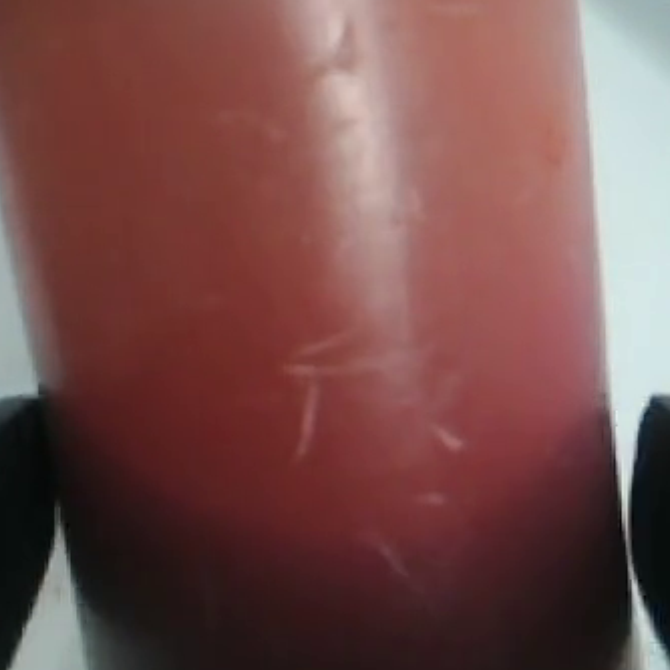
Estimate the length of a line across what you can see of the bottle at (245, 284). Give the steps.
Actual size ≈ 6.0 cm
Edges: (27, 304), (596, 252)
Size in the image = √((596 - 27)² + (304 - 252)²) = 571 px
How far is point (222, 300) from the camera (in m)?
0.088
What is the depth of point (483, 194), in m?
0.092
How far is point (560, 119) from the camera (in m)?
0.100
